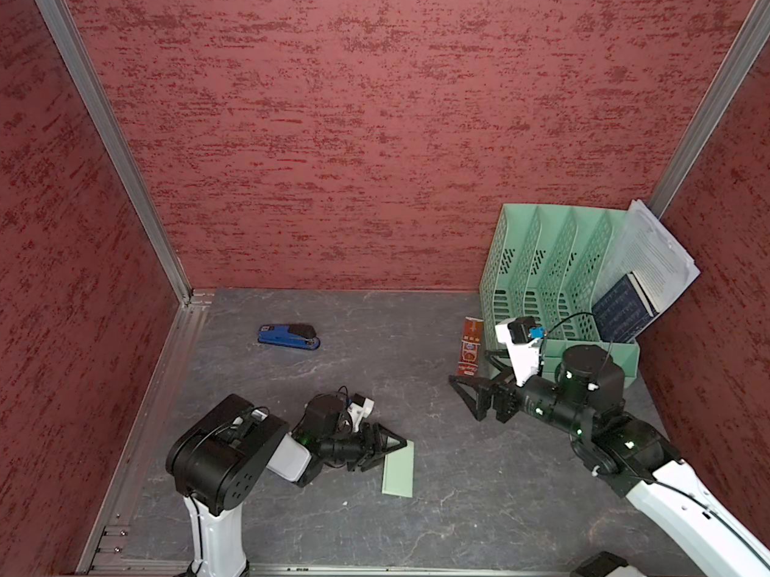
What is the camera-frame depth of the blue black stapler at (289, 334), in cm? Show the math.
Edge pixels: (258, 330), (320, 339)
Real size ≈ 15.4 cm
Size in the image = √((320 − 258)² + (339 − 330)²) = 63 px
Focal length ≈ 440 px
Distance from the camera = focal length × real size / size in the image = 440 × 15.4 / 63 = 107.6 cm
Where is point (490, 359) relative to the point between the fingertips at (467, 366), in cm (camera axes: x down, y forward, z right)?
-1.1, 2.1, 4.3
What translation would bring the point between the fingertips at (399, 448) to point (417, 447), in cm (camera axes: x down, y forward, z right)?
0.7, 3.1, 3.9
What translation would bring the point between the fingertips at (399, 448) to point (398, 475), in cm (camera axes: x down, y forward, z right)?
4.9, -2.4, -0.5
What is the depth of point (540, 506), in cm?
86.9
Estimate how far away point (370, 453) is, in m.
0.825
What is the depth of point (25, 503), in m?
0.706
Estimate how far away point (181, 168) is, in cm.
98.5
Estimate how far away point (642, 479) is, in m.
0.487
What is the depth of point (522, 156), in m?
0.958
